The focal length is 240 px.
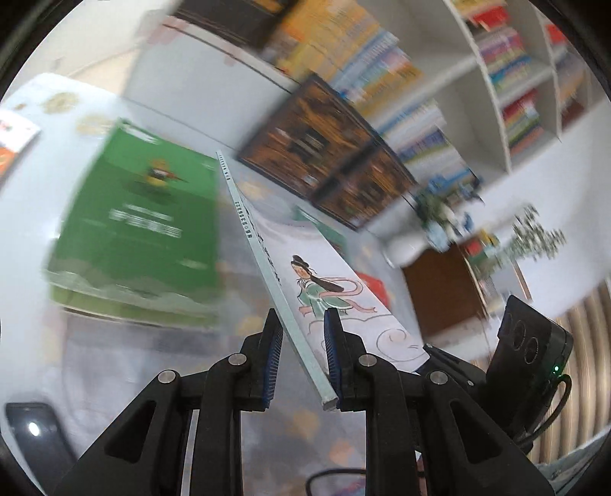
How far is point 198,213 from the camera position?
23.0 centimetres

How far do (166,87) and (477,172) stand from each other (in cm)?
97.9

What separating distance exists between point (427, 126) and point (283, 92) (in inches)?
15.28

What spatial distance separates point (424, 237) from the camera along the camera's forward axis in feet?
2.22

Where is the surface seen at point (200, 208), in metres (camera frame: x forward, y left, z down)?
(0.234, 0.112, -0.049)

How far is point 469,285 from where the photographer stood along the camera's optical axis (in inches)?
24.63

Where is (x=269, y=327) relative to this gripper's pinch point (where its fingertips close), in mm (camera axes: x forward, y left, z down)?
(-29, 15, -1)

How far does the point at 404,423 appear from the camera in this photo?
4.7cm

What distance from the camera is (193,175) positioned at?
24.9 centimetres

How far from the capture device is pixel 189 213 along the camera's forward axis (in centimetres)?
22.1

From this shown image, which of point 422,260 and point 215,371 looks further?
point 422,260

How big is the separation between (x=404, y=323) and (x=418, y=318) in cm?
15.3

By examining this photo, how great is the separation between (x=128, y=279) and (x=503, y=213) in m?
1.21

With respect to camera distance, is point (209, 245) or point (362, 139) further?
point (362, 139)

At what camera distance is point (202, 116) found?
0.37 m

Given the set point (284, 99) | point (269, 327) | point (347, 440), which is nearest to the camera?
point (269, 327)

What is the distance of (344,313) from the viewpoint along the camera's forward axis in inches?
7.44

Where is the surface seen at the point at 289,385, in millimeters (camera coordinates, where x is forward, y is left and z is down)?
(272, 19, 171)

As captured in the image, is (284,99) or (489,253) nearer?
(284,99)

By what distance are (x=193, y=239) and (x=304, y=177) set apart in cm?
34.4

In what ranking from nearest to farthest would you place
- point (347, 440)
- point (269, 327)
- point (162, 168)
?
point (269, 327), point (162, 168), point (347, 440)

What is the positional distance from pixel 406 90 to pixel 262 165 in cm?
36.7

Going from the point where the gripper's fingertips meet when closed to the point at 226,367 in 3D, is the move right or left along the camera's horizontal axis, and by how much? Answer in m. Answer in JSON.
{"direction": "left", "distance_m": 0.027}

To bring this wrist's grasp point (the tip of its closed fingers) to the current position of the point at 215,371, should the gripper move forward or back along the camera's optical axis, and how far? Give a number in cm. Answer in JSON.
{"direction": "back", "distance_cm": 6.0}

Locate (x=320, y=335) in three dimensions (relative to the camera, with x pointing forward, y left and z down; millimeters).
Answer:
(164, -12, 60)

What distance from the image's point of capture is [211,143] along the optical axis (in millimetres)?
409

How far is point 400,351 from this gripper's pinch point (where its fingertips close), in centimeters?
9.5
